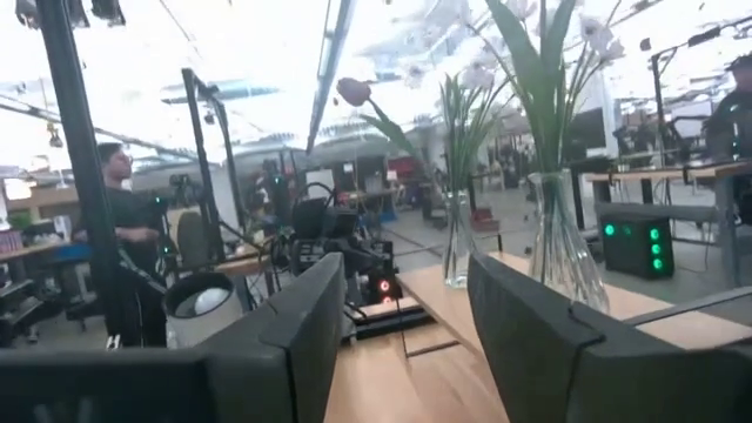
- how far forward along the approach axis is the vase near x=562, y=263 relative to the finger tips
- approximately 18.6 centimetres
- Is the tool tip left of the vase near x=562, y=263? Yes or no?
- yes
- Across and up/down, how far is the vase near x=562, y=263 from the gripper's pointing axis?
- right by 14.8 centimetres, down by 9.9 centimetres
